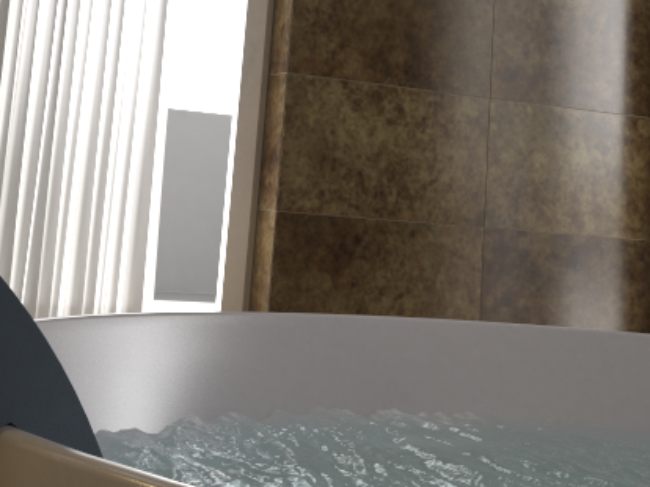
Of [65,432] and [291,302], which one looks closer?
[65,432]

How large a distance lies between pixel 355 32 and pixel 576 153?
0.79m

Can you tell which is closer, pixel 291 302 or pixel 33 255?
pixel 33 255

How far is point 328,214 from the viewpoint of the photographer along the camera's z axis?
3663mm

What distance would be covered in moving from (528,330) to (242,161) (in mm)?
1515

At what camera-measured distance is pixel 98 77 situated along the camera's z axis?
3314 millimetres

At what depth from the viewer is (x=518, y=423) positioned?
2150mm

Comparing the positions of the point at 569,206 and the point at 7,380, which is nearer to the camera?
the point at 7,380

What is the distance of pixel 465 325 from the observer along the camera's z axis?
2261 millimetres

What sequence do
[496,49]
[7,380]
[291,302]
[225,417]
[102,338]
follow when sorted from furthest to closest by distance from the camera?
[496,49] → [291,302] → [225,417] → [102,338] → [7,380]

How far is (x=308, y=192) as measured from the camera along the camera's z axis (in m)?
3.63

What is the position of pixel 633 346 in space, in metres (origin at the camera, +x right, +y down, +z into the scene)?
(0.49, 0.16, 2.30)

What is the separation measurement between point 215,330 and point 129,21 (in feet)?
5.07

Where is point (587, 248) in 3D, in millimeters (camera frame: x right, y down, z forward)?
(755, 8, 4039)

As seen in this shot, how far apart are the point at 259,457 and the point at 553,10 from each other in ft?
8.49

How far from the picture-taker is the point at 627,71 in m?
4.08

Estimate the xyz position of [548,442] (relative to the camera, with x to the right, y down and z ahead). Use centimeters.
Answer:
(30, 26, 197)

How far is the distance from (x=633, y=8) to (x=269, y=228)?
1346 mm

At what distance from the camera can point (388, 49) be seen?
3719 millimetres

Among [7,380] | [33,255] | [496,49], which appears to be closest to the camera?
[7,380]

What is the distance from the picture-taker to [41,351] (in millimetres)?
929

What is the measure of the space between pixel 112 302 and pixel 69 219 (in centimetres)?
22

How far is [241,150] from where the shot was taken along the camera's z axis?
3.65 metres
